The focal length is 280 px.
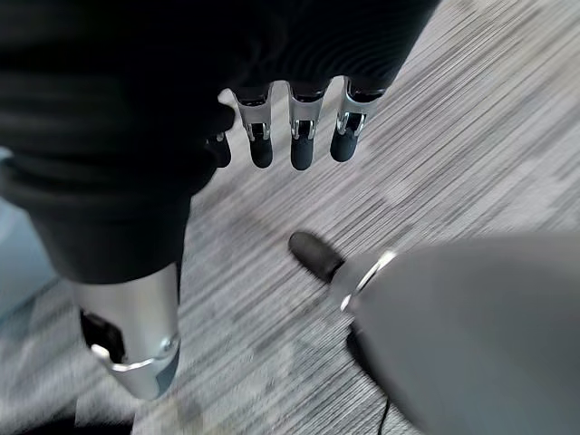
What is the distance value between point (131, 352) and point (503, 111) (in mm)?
718

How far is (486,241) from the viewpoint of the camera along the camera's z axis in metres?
0.09

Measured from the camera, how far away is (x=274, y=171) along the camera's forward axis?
1.796 feet

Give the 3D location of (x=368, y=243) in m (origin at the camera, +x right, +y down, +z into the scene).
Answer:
(0.168, 0.023, 0.514)

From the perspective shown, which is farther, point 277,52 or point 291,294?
point 291,294

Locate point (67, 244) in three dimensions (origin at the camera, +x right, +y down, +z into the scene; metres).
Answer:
(-0.038, 0.003, 0.053)

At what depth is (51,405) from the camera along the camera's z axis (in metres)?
0.50

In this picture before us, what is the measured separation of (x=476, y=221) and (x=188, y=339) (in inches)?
22.03

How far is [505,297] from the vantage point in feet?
0.24

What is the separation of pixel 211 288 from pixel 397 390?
0.44 meters

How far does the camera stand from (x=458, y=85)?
562 millimetres

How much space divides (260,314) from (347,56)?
47.4cm

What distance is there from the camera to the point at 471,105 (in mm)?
553

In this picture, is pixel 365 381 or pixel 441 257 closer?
pixel 441 257

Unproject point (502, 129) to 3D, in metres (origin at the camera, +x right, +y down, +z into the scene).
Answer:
(0.431, -0.192, 0.540)

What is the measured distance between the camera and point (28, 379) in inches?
20.14

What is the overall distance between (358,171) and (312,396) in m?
0.41

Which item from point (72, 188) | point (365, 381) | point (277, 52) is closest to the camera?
point (72, 188)

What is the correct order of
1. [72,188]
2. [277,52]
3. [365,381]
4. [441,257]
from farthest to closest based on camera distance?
[365,381] > [441,257] > [277,52] > [72,188]

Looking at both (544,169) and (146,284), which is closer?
(146,284)

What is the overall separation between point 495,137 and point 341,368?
0.51 metres

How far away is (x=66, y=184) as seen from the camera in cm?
4.7

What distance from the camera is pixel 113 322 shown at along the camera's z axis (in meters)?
0.06
